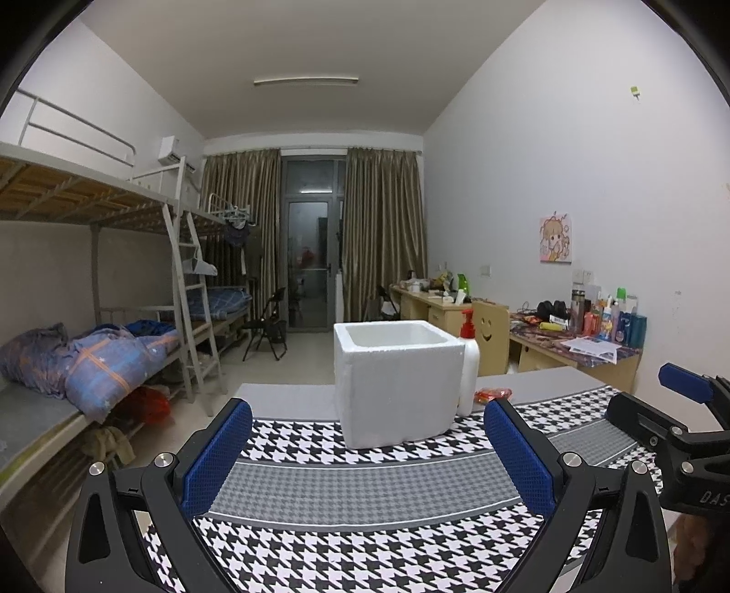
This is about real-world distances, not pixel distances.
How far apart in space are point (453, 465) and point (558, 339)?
0.958 m

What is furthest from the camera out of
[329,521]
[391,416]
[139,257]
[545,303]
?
[139,257]

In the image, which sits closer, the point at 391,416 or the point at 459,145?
the point at 391,416

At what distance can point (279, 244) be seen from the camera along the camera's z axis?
377.5cm

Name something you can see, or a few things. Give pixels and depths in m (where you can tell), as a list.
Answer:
- white foam box (394, 381): 0.374 m
- small orange-red soft packet (493, 393)
- houndstooth cloth (365, 524): 0.246 m

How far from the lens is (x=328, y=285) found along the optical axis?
4048 mm

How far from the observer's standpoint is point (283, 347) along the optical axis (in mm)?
3372

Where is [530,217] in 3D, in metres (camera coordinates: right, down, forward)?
(1.157, -0.711, 1.662)

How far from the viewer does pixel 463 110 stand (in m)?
2.335

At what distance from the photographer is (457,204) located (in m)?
2.842

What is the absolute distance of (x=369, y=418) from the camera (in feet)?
1.242

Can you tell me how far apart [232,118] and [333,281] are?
9.383 ft

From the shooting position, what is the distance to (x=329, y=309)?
410.6 cm

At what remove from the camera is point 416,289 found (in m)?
2.932

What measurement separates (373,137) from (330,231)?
160.6 cm

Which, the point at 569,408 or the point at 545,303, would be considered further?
the point at 545,303

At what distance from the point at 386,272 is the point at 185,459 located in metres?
3.928

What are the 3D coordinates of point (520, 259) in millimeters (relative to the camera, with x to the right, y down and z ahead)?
(1139, -432, 1835)
